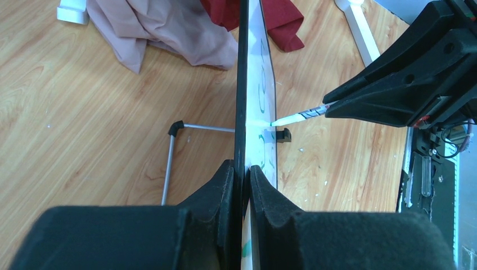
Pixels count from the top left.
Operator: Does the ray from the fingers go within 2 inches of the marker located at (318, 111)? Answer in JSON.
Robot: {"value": false}
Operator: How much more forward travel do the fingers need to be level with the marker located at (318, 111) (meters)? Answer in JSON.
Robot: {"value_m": 0.106}
